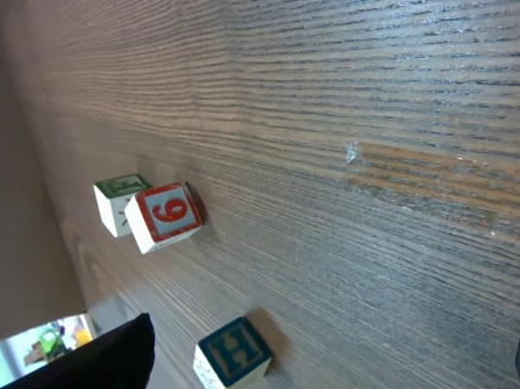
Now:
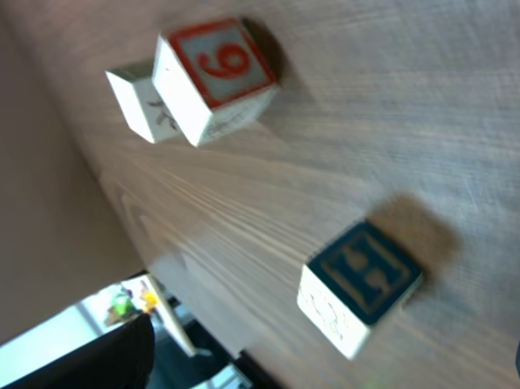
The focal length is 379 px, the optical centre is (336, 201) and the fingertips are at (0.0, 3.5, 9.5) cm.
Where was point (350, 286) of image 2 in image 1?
[222, 359]
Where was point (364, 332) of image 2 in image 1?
out of view
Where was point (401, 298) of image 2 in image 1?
[254, 371]
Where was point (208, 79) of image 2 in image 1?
[157, 222]
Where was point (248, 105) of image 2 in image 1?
[181, 235]
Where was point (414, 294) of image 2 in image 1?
[268, 369]
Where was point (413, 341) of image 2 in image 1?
out of view
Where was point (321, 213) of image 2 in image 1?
[222, 305]
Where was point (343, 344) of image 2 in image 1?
out of view
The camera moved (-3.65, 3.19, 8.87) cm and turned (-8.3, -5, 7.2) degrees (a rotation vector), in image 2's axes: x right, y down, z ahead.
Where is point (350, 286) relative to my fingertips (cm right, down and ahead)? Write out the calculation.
Match in image 1: (222, 359)
Lens distortion: small
Without the rotation = (222, 359) rotated by (8.3, 5, -7.2) degrees = (278, 305)
Shift in x = 278 - 350 = -72 px
Pixels from centre = 278 - 336 = -58 px
Depth = (focal length · move right - pixels from centre · move ahead) / shift = (379 · (-3.65) - (-58) · 8.87) / (-72) = (-1383.35 - (-514.46)) / (-72) = -868.89 / (-72) = 12.1 cm
Right of the camera = (x - centre x) · depth / focal length = (350 - 336) · 12.1 / 379 = 0.4 cm
Down from the camera = (y - centre y) · depth / focal length = (286 - 201) · 12.1 / 379 = 2.7 cm
Offset = (right, down, depth) - fingertips = (0.4, 2.7, 12.1) - (0.0, 3.5, 9.5) = (0.4, -0.8, 2.6) cm
Would closing now pinch that exact spot? no
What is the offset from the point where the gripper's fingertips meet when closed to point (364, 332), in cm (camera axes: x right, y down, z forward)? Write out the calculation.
Match in image 1: out of view, so can't triangulate
Depth by eye ≈ 11.3 cm
Right of the camera = (x - centre x) · depth / focal length = (364 - 336) · 11.3 / 379 = 0.8 cm
Down from the camera = (y - centre y) · depth / focal length = (332 - 201) · 11.3 / 379 = 3.9 cm
Offset = (right, down, depth) - fingertips = (0.8, 3.9, 11.3) - (0.0, 3.5, 9.5) = (0.8, 0.4, 1.8) cm
Would closing now pinch that exact spot? maybe
